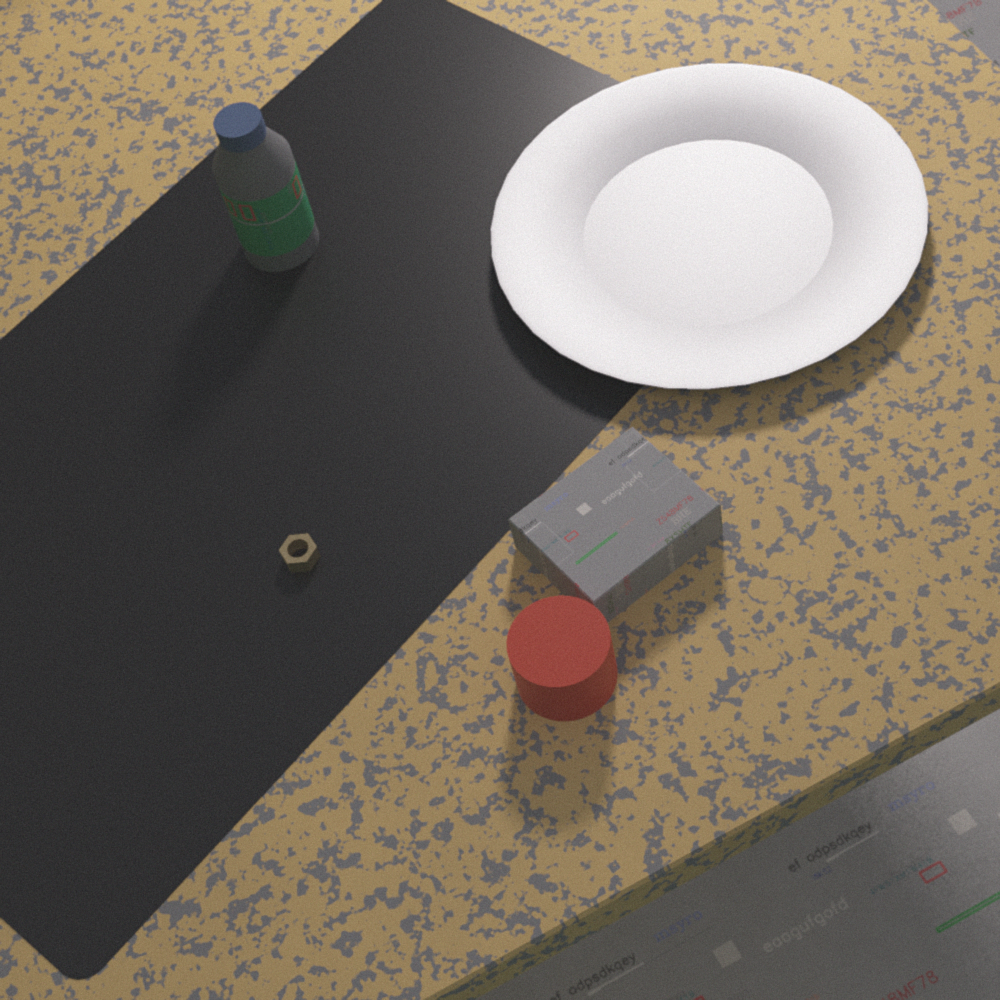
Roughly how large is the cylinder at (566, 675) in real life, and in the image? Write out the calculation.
True size ≈ 6.7 cm
Opposite edges: (547, 597), (578, 719)
Size in the image = √((578 − 547)² + (719 − 597)²) = 126 px
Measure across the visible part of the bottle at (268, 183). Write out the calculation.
True size ≈ 4.9 cm
Opposite edges: (224, 199), (298, 173)
Size in the image = √((298 − 224)² + (199 − 173)²) = 78 px
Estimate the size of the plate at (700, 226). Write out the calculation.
True size ≈ 26.7 cm
Opposite edges: (492, 226), (926, 226)
Size in the image = 926 − 492 = 434 px
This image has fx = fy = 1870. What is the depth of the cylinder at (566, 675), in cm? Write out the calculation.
Distance from the camera = focal length × true size ÷ size in the image = 1870 × 6.7 ÷ 126 = 99.4 cm
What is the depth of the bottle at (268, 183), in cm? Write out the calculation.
Distance from the camera = focal length × true size ÷ size in the image = 1870 × 4.9 ÷ 78 = 117.5 cm
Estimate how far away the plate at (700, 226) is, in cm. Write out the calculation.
Distance from the camera = focal length × true size ÷ size in the image = 1870 × 26.7 ÷ 434 = 115.0 cm
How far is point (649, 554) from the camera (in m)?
1.01
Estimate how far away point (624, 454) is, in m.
1.05
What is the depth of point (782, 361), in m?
1.09
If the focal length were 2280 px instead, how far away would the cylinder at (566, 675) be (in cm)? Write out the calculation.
Distance from the camera = focal length × true size ÷ size in the image = 2280 × 6.7 ÷ 126 = 121.2 cm
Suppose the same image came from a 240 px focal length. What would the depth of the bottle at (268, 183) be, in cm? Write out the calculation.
Distance from the camera = focal length × true size ÷ size in the image = 240 × 4.9 ÷ 78 = 15.1 cm
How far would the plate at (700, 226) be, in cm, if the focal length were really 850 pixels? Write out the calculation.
Distance from the camera = focal length × true size ÷ size in the image = 850 × 26.7 ÷ 434 = 52.3 cm
